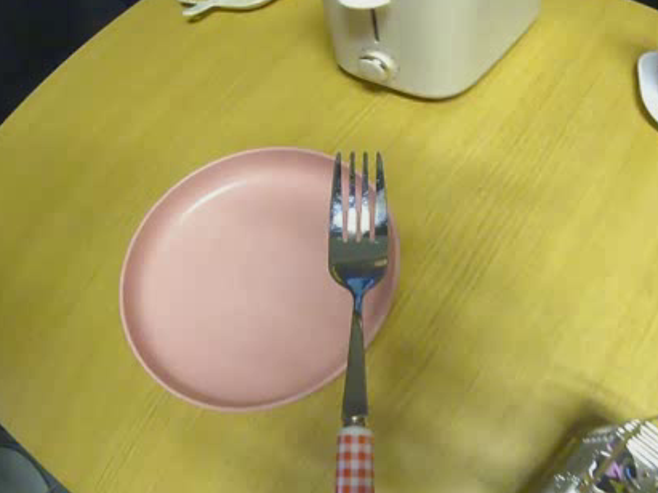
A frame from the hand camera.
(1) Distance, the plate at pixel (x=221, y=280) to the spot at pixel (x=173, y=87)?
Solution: Around 27.7 centimeters.
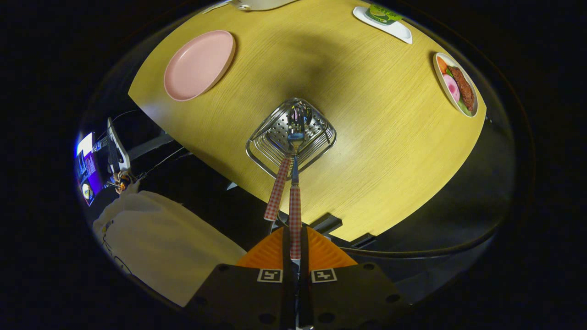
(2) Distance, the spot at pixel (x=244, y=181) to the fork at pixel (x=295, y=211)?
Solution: Around 21.9 centimeters.
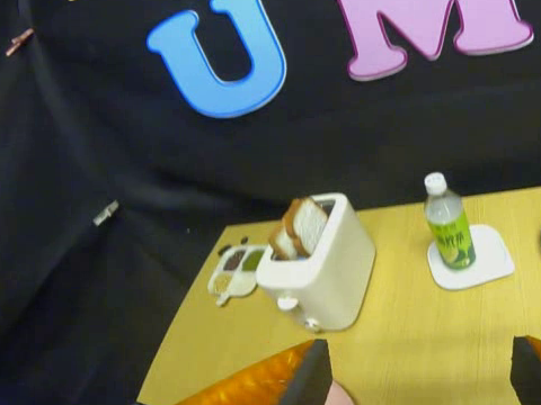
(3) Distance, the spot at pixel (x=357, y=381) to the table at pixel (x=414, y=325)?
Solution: Around 14.1 centimeters.
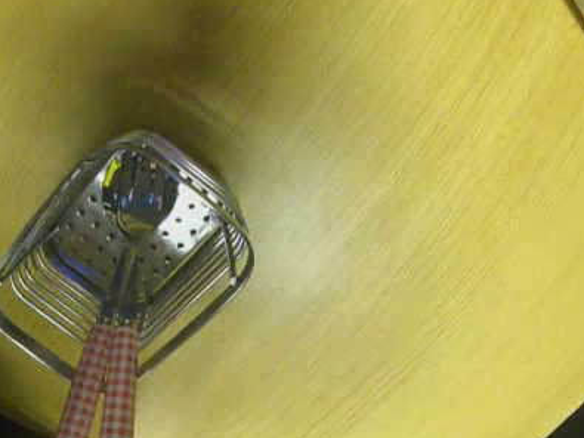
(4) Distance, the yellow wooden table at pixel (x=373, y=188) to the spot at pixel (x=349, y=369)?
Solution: Around 13.6 centimeters.
